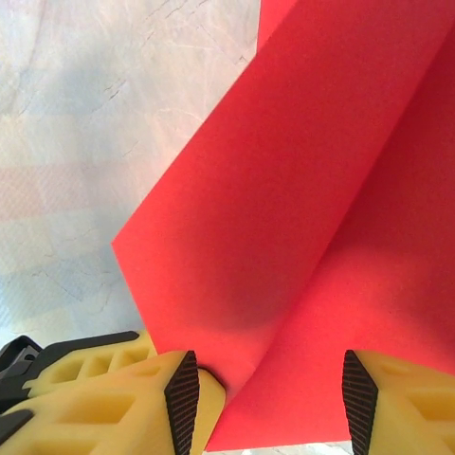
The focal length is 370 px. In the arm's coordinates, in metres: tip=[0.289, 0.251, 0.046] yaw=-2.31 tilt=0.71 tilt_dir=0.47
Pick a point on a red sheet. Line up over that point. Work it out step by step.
Red sheet: pixel (444, 272)
Where the gripper would land: (326, 326)
Offset right in the picture ~ 0.031 m
Offset up in the picture ~ 0.023 m
Picture right, in the arm's axes = (cos(yaw), sin(yaw)) = (cos(-2.31), sin(-2.31)) = (-0.674, -0.739)
Picture up, in the arm's axes = (-sin(yaw), cos(yaw)) = (0.739, -0.674)
Move = offset right * picture right + offset up * picture up = 0.031 * (-0.674, -0.739) + 0.023 * (0.739, -0.674) = (-0.004, -0.038) m
New position = tip + move = (0.289, 0.251) + (-0.004, -0.038) = (0.285, 0.213) m
Length of the move = sqrt((-0.004)**2 + (-0.038)**2) = 0.038 m
Already lined up (within 0.02 m)? 0.038 >= 0.02, so no
